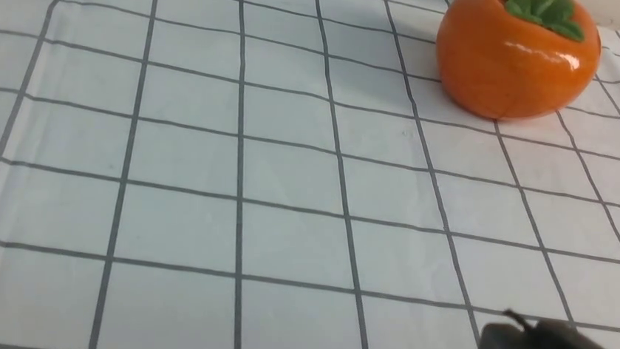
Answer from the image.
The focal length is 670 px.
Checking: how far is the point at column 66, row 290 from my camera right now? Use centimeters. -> 21.7 cm
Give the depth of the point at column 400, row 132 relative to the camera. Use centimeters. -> 34.0 cm
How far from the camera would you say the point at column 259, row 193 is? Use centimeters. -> 27.8 cm
